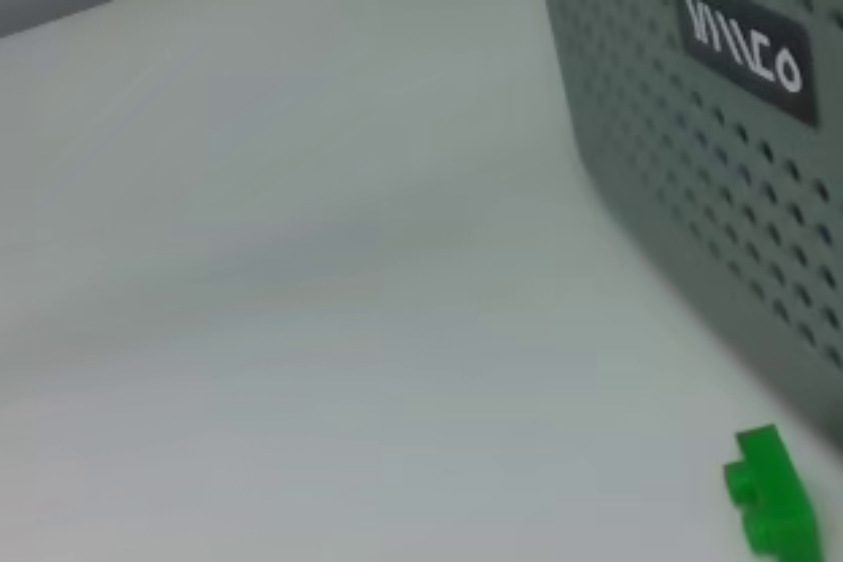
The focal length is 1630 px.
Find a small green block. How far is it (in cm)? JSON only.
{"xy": [779, 522], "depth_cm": 34.0}
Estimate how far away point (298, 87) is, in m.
0.59
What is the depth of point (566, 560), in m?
0.36
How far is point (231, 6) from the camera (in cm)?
67.4
